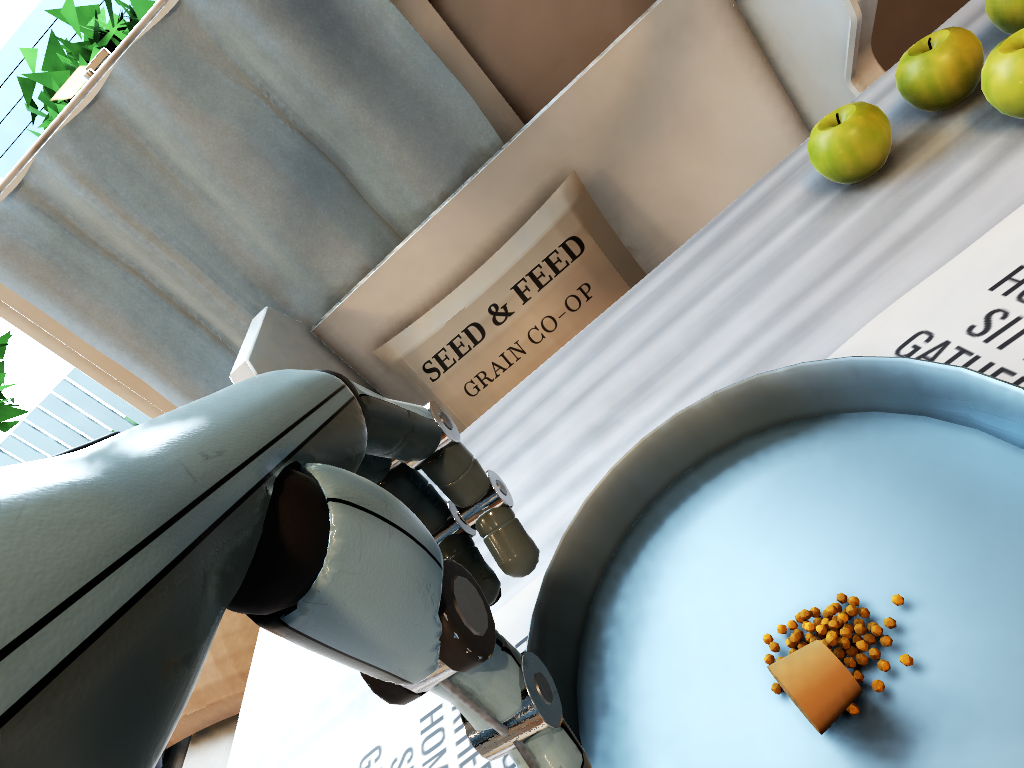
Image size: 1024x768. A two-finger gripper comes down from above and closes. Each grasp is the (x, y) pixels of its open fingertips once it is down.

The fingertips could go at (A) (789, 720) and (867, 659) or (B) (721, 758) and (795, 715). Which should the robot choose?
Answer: A

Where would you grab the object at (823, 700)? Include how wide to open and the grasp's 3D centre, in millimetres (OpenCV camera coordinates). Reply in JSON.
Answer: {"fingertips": [[788, 720], [868, 659]], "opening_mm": 53, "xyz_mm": [166, 160, 325]}

